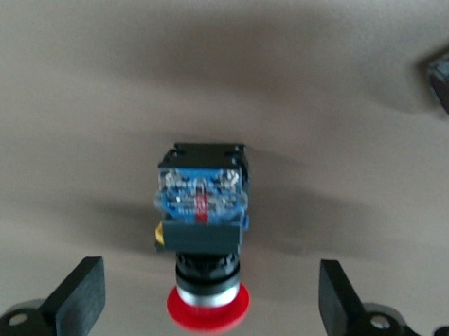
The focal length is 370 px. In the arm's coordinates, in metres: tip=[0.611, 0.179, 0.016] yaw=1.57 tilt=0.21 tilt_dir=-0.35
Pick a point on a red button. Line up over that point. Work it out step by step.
Red button: at (203, 236)
Spot straight below the gripper: (215, 267)
Offset right in the image ≈ -0.003 m
Offset up in the image ≈ 0.022 m
Image right, in the arm's axes = (cos(yaw), sin(yaw)) = (cos(1.57), sin(1.57)) = (0.001, 1.000)
Image up, in the arm's axes = (-sin(yaw), cos(yaw)) = (-1.000, 0.001)
Move = offset right × image right + offset up × image up = -0.003 × (0.001, 1.000) + 0.022 × (-1.000, 0.001) = (-0.022, -0.003) m
Target = tip + move = (0.611, 0.179) + (-0.022, -0.003) = (0.589, 0.176) m
Distance to move = √((-0.022)² + (-0.003)²) = 0.022 m
Lined up before the move (within 0.02 m)? 0.022 ≥ 0.02, so no
